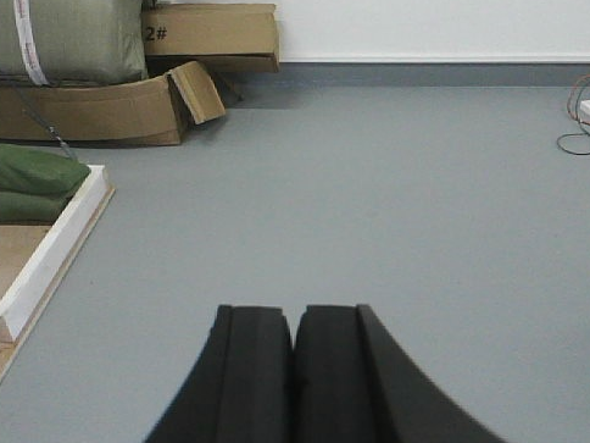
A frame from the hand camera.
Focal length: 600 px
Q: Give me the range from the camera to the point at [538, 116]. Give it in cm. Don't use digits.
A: two hundred twenty-seven centimetres
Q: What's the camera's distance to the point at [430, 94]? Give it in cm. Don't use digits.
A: two hundred forty-six centimetres
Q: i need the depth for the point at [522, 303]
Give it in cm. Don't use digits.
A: one hundred forty-four centimetres
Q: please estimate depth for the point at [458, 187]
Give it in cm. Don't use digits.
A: one hundred eighty-seven centimetres
